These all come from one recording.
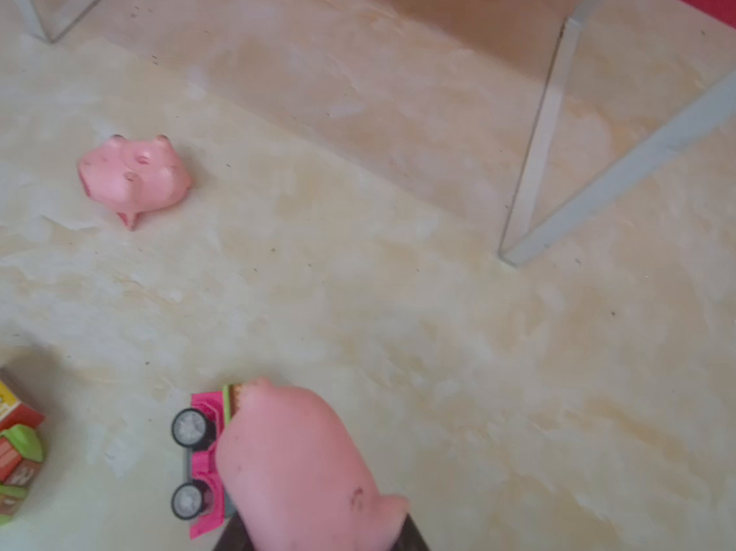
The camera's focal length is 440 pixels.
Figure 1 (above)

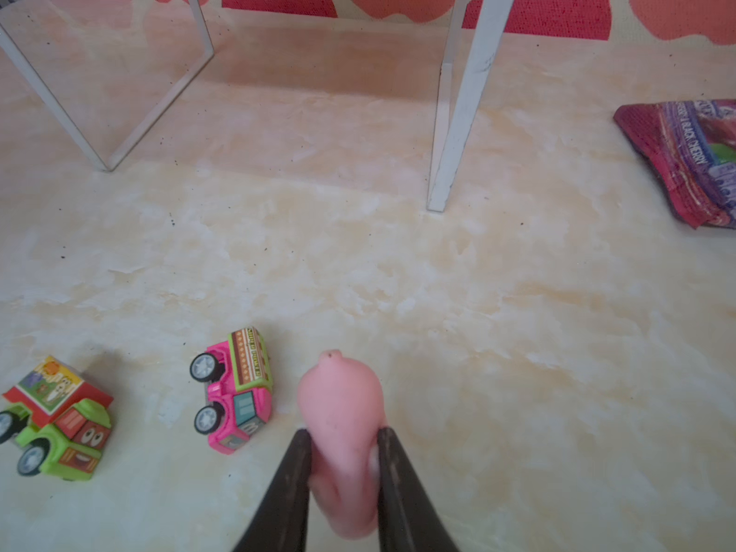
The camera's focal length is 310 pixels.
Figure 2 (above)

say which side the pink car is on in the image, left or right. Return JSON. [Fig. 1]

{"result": "left"}

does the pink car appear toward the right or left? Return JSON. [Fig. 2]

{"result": "left"}

